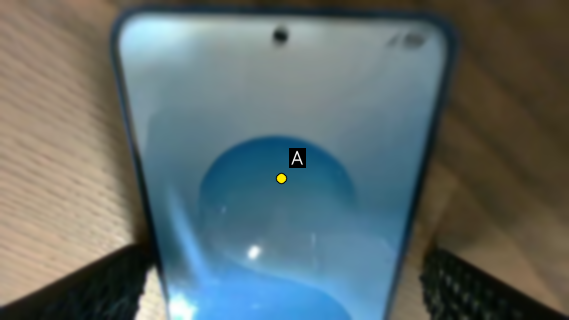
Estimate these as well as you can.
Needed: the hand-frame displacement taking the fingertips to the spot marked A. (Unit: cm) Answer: left by 0.0, then up by 3.4, then back by 0.4
